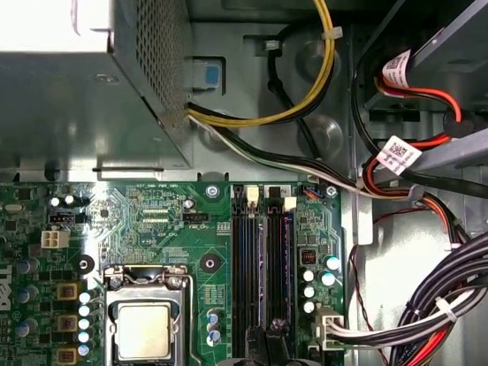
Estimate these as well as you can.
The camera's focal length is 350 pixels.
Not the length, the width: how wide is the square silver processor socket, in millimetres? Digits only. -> 30
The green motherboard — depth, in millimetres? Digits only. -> 206
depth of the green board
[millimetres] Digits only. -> 211
